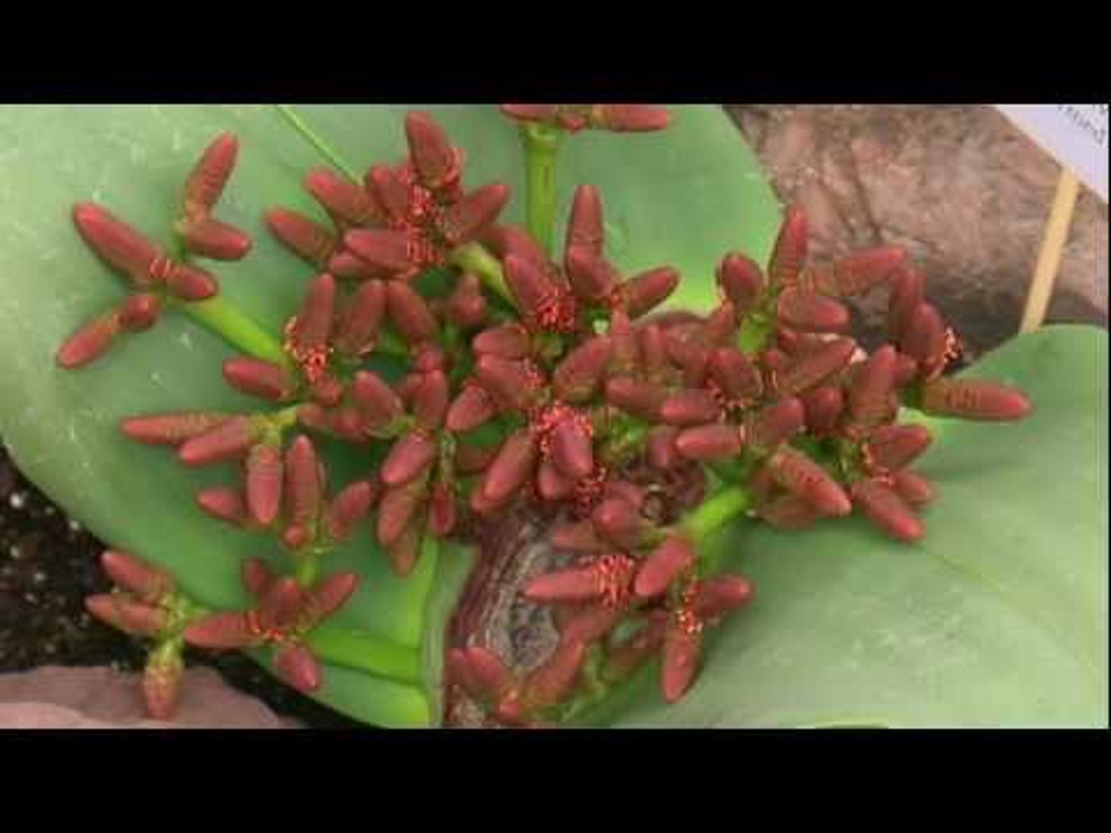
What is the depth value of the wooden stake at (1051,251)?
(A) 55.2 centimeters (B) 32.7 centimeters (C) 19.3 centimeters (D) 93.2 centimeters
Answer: D
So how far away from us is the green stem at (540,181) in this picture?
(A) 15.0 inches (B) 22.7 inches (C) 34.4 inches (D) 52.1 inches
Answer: C
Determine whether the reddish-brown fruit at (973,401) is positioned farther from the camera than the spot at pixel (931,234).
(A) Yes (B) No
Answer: B
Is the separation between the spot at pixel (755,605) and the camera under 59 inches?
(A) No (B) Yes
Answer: B
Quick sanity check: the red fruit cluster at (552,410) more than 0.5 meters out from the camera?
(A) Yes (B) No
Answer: A
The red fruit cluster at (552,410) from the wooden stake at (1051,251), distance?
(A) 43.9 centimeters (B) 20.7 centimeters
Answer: B
